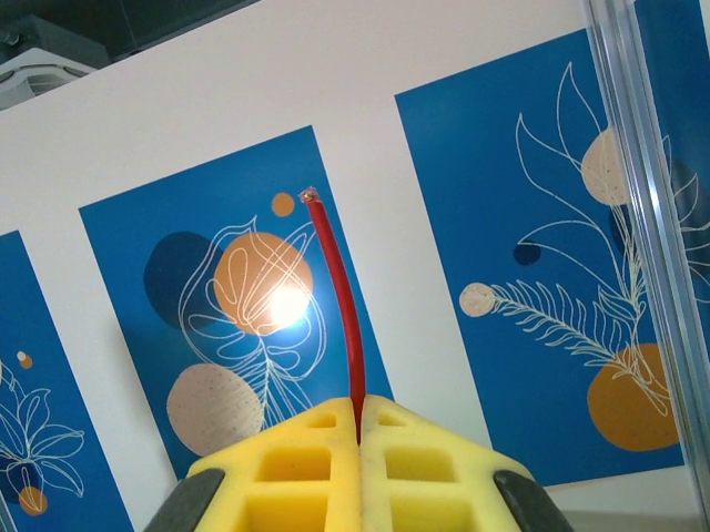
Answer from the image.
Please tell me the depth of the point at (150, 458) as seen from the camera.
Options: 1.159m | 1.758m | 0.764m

0.764m

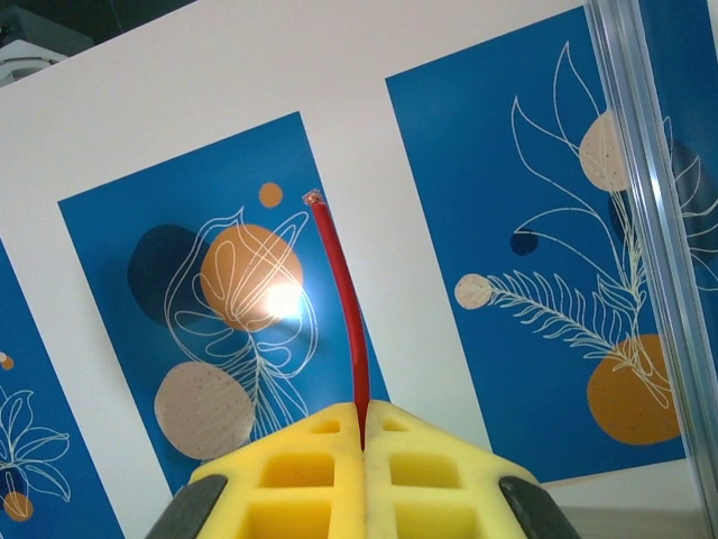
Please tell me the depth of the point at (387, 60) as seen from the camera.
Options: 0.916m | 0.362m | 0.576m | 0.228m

0.576m

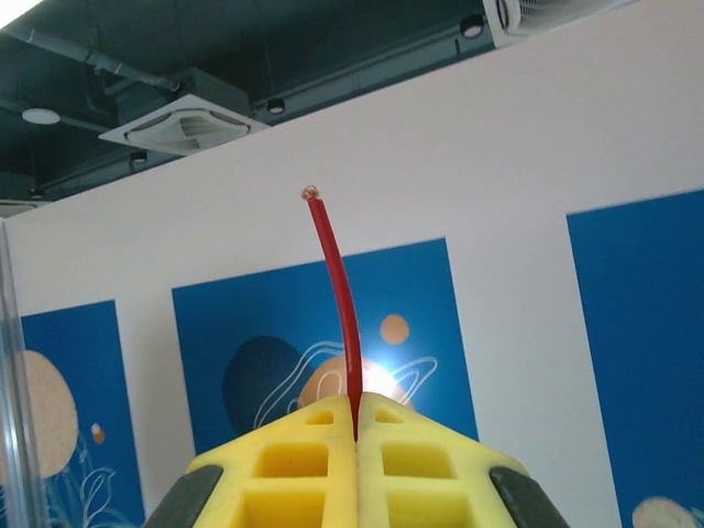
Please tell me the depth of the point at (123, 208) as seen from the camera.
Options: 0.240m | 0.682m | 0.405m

0.682m

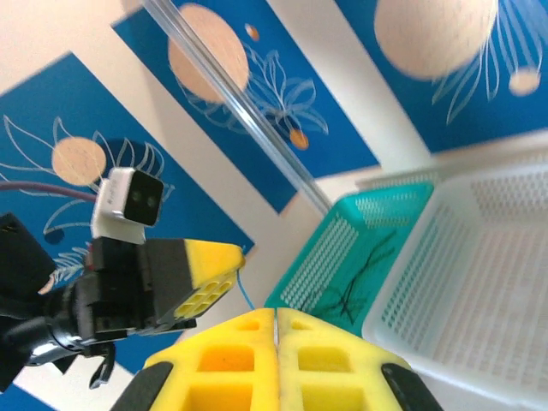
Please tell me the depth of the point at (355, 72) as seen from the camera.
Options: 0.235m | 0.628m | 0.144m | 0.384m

0.628m

